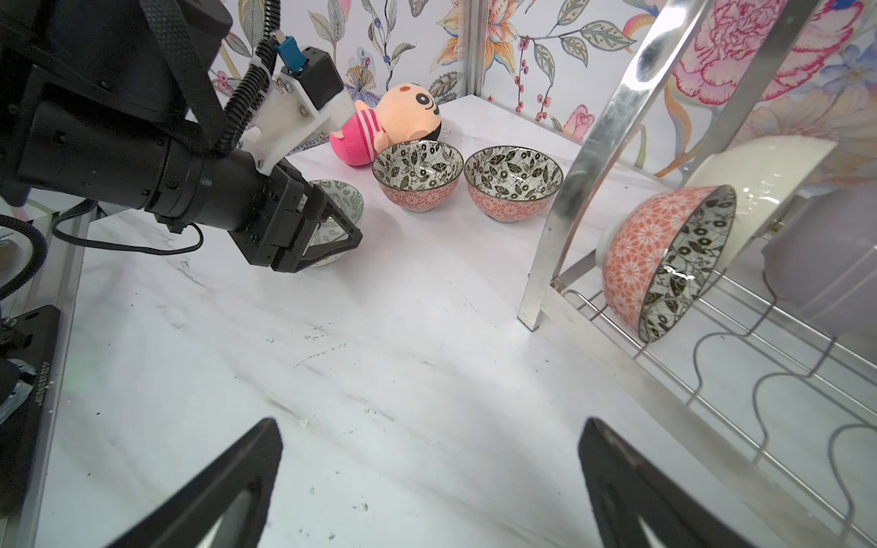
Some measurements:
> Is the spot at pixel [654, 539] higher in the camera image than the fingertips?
no
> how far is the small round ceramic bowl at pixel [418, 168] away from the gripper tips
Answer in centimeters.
39.3
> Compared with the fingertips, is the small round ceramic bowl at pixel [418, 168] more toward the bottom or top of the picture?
top
